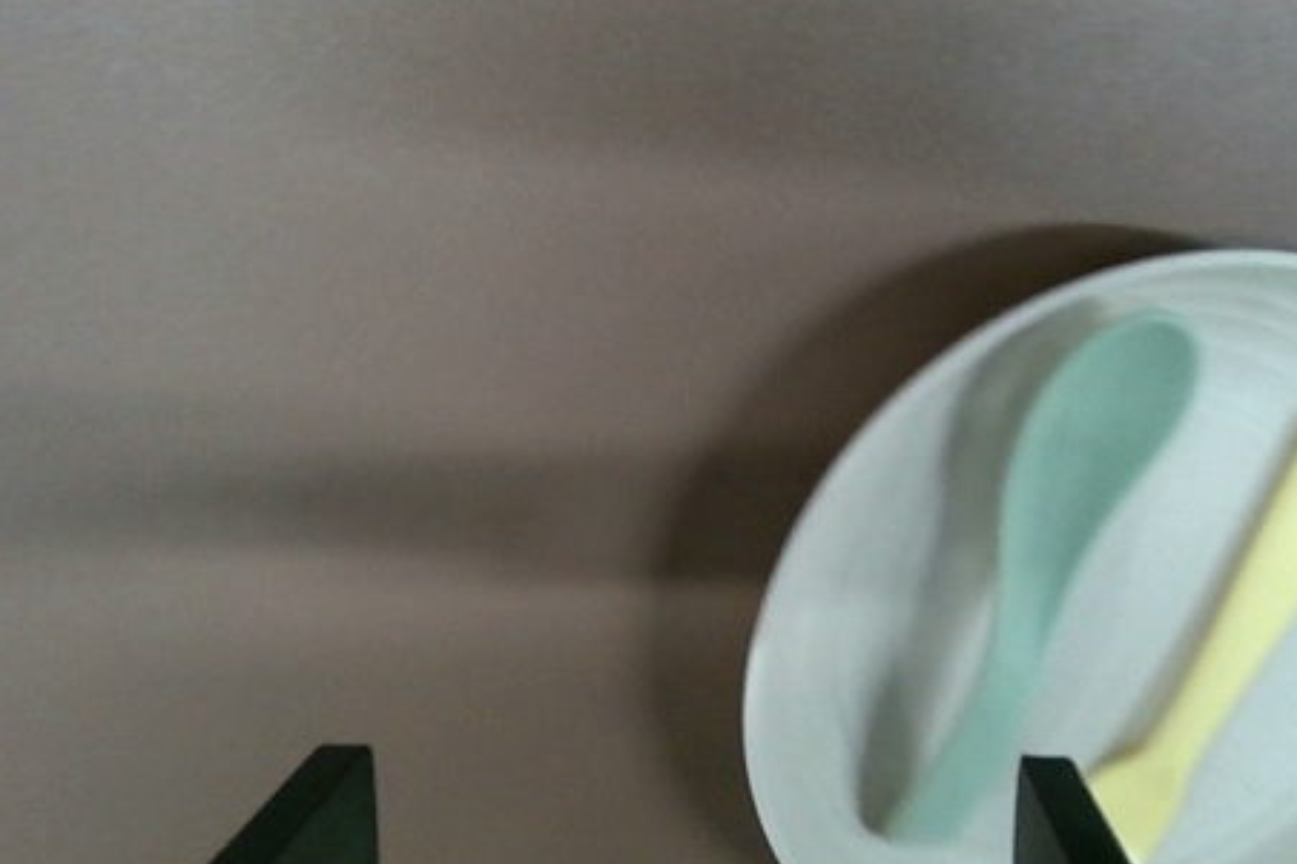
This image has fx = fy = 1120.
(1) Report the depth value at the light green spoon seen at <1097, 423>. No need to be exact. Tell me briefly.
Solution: 24 cm, roughly.
